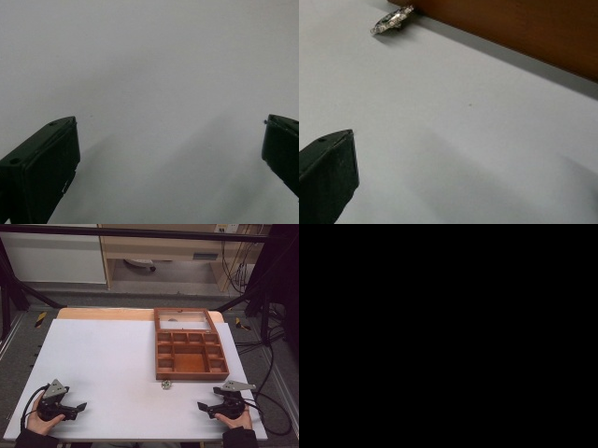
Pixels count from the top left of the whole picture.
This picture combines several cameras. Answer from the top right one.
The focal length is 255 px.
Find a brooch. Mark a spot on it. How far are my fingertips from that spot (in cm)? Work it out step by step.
Where the fingertips would meet: at (475, 134), depth ≈ 11.2 cm
Brooch: at (391, 19), depth ≈ 17.7 cm
Ahead = object depth − fingertip depth = 17.7 − 11.2 = 6.5 cm
Right of the fingertips ≈ -5.3 cm
Down from the fingertips ≈ -7.7 cm
Total distance = √(ahead² + right² + down²) = √(6.5² + (-5.3)² + (-7.7)²) = 11.4 cm
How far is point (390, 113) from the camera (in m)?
0.148
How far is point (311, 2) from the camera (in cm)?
24.8
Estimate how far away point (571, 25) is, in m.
0.116
